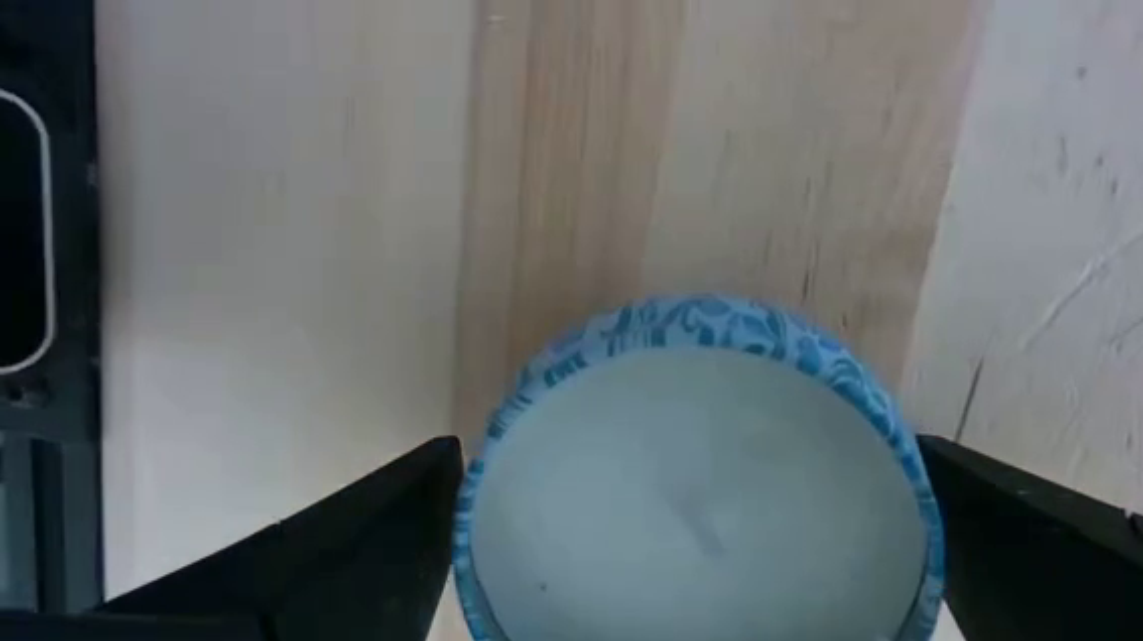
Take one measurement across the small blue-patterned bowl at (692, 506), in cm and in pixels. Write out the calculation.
Physical size ≈ 6.4 cm
Edge pixels: (456, 510), (938, 510)
Size in pixels = 938 - 456 = 482 px
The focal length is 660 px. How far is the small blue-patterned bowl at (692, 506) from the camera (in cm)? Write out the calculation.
Distance = focal length * physical size / size in pixels = 660 * 6.4 / 482 = 8.8 cm
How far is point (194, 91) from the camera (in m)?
0.11
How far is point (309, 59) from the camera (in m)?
0.10
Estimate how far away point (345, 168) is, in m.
0.11
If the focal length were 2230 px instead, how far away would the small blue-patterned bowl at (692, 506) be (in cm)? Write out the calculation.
Distance = focal length * physical size / size in pixels = 2230 * 6.4 / 482 = 29.6 cm
